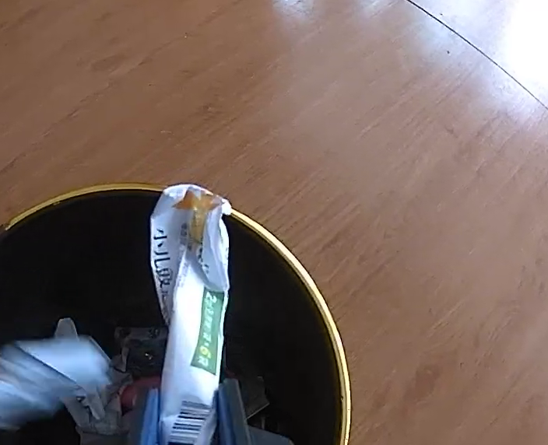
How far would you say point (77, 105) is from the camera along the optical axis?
1.989ft

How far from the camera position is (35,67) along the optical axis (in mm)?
637

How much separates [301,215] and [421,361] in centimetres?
21.5

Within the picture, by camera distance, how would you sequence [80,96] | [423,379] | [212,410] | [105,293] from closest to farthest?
[212,410]
[105,293]
[423,379]
[80,96]

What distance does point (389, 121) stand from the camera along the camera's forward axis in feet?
2.037

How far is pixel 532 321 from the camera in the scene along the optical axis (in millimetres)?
523

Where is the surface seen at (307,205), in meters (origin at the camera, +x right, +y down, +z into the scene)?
(0.039, -0.020, 0.560)

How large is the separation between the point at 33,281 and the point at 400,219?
0.416 metres

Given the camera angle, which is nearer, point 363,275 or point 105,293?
point 105,293

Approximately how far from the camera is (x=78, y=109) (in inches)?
23.77

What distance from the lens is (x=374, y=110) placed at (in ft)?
2.053

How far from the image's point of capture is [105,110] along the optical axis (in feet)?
1.980

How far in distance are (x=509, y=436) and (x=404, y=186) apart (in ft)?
1.071

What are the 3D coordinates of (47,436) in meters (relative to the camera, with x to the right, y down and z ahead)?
(-0.184, 0.175, 0.331)

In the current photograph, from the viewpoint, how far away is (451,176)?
0.593m

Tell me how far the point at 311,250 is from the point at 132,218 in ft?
0.931

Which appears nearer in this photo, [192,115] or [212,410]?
[212,410]

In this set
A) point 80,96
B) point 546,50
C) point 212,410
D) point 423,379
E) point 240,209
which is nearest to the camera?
point 212,410

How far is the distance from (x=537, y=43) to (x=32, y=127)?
2.787 ft

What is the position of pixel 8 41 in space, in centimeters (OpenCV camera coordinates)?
(-41.9, -31.7, 66.2)

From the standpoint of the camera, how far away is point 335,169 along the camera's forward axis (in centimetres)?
58.3

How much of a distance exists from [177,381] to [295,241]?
0.430 meters

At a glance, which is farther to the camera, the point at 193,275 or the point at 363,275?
the point at 363,275
